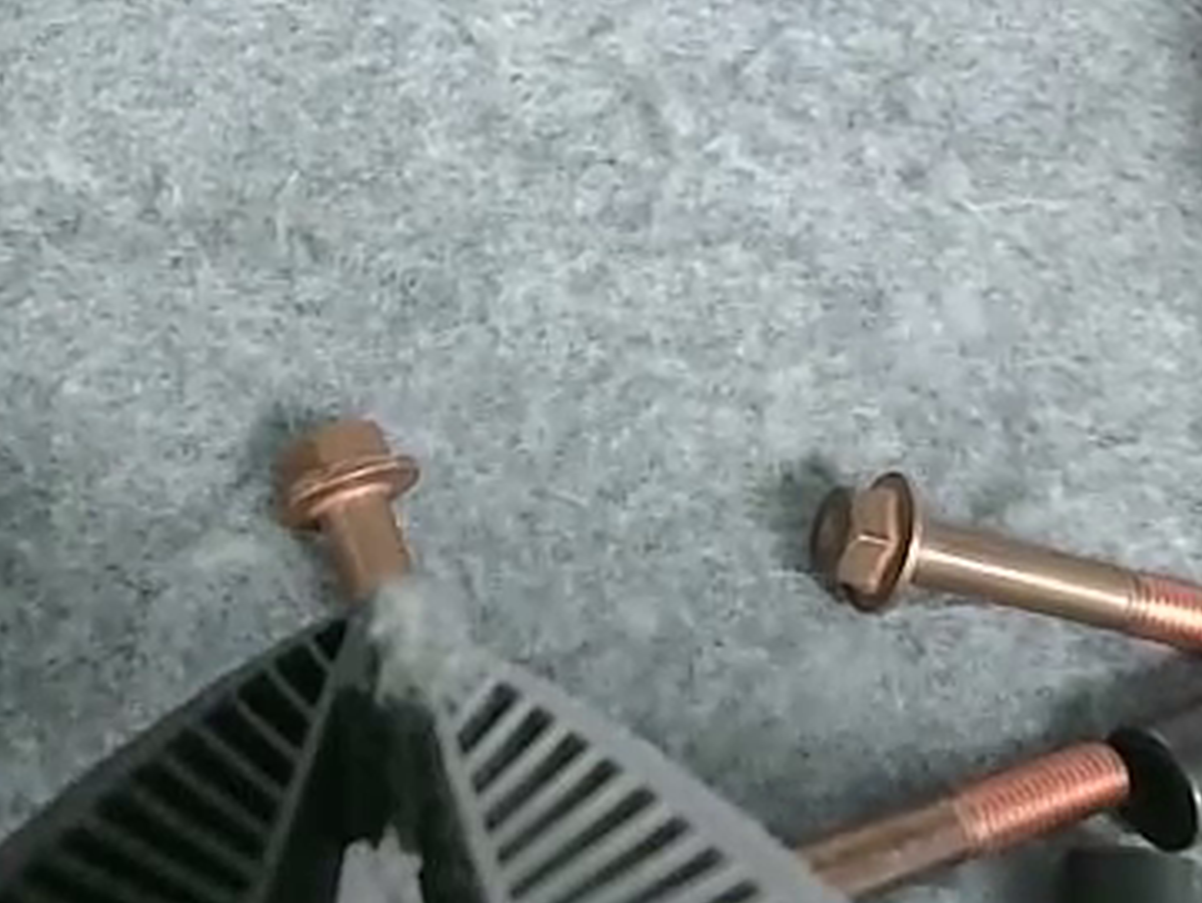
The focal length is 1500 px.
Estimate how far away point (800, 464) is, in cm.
22.2
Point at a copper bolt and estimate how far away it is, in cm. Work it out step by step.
Location: (347, 481)
Opposite edges: (299, 436), (411, 564)
Size in pixels = √((411 − 299)² + (564 − 436)²) = 170 px
Physical size ≈ 2.3 cm
Distance from the camera = focal length × physical size / size in pixels = 1500 × 2.3 / 170 = 20.3 cm
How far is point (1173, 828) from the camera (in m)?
0.198
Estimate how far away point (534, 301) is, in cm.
22.6
